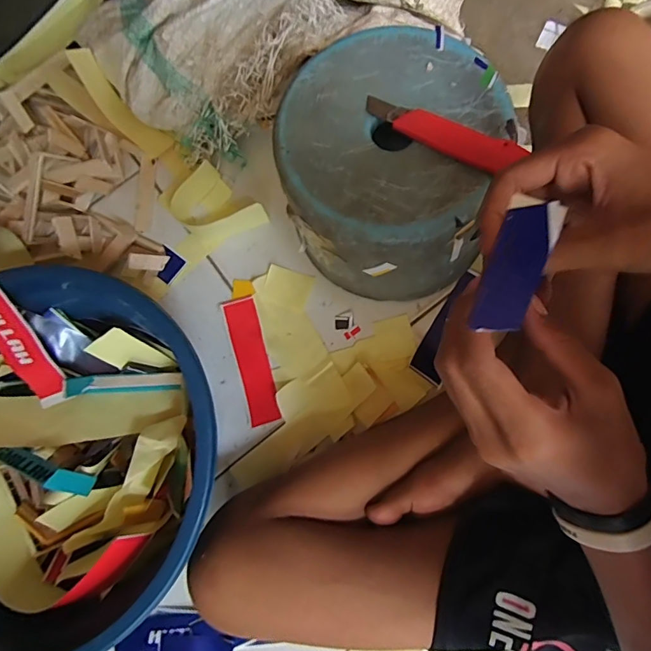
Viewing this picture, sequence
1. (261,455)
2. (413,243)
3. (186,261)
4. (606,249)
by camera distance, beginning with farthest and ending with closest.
(186,261) → (261,455) → (413,243) → (606,249)

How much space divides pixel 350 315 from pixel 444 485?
222mm

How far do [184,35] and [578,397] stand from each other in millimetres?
582

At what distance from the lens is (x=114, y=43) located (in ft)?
1.881

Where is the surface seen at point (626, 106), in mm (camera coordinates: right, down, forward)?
(285, -207, 394)

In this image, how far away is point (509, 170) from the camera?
24.0cm

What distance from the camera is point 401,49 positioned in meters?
0.422

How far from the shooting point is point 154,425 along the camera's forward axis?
0.498 metres

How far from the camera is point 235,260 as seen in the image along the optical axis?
58.0 cm

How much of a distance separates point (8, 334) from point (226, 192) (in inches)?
11.35

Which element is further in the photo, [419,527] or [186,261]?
[186,261]

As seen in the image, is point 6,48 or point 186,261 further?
point 6,48

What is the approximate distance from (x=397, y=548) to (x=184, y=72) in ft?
1.910

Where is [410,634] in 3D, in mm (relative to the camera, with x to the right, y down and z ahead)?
(75, 265, 382)

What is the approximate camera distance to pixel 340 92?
42.3cm

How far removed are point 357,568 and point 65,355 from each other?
38.9 cm

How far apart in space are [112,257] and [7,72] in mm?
312

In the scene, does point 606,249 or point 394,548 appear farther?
point 394,548

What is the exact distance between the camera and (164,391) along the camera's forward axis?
0.530m

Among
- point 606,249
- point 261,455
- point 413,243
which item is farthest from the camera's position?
point 261,455

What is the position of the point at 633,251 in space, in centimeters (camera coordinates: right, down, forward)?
(15.6, -3.7, 21.1)

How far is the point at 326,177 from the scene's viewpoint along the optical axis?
412 millimetres

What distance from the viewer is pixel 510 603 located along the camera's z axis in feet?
1.180
